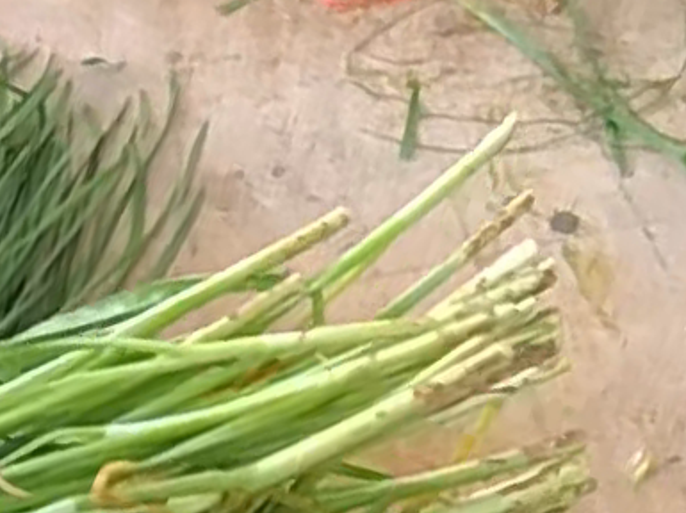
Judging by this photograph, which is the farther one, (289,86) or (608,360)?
(289,86)

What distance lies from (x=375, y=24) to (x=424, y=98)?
0.091 metres

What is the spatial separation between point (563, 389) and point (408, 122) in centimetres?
22.4

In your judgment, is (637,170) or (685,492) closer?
(685,492)

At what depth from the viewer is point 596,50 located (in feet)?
2.367

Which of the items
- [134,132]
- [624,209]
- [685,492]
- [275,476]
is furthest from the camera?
[134,132]

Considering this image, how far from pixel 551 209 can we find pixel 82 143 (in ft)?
0.976

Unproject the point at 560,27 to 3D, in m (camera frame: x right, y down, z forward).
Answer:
(0.147, -0.154, 0.742)

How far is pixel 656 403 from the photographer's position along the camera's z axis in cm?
54.1

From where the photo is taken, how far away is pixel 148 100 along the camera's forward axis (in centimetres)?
73.3

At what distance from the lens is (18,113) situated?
715 millimetres

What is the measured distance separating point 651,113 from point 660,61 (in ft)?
0.169

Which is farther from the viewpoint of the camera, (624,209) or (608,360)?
(624,209)

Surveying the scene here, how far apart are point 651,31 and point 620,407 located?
299mm

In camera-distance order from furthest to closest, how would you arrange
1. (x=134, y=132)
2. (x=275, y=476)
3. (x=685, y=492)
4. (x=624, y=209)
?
(x=134, y=132) → (x=624, y=209) → (x=685, y=492) → (x=275, y=476)

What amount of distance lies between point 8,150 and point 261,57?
183 millimetres

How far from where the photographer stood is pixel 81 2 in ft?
2.698

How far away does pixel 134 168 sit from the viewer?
0.684 meters

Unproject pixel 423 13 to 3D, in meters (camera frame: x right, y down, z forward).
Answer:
(0.056, -0.171, 0.771)

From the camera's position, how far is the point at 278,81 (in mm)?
740

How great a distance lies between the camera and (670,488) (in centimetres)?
51.1

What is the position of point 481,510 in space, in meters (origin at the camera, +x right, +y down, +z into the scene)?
(0.037, 0.068, 0.299)

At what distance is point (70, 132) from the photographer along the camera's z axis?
0.711 metres
